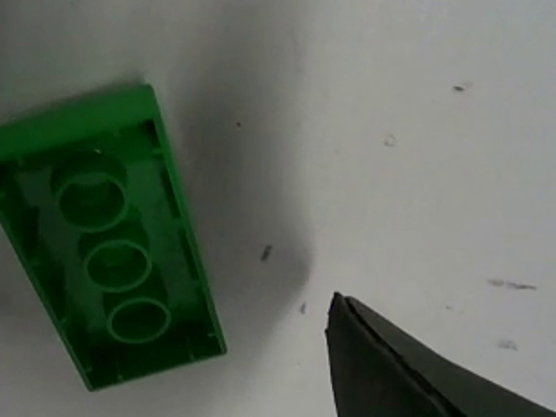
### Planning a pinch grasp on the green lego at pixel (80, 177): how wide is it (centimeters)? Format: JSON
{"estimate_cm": 3.1}

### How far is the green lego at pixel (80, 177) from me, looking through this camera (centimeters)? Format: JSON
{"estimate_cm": 11.9}

